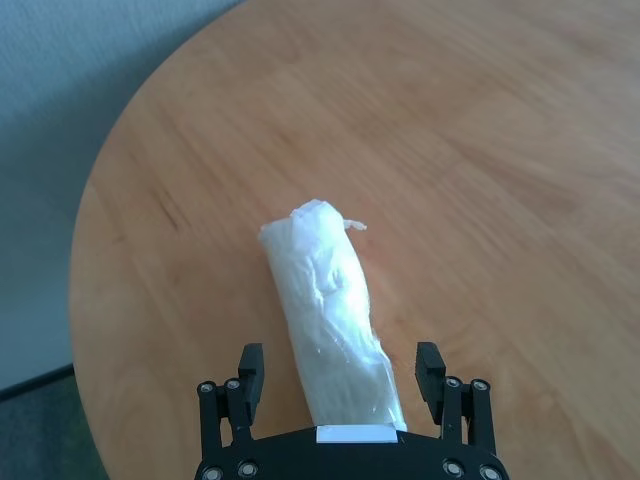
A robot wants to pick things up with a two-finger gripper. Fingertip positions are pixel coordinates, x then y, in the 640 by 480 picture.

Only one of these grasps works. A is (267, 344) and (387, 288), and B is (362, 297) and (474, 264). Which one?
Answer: A

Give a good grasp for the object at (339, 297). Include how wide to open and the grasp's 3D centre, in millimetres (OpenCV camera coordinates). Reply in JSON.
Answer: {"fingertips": [[268, 333], [386, 296]], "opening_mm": 67, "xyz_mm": [7, 38, 213]}

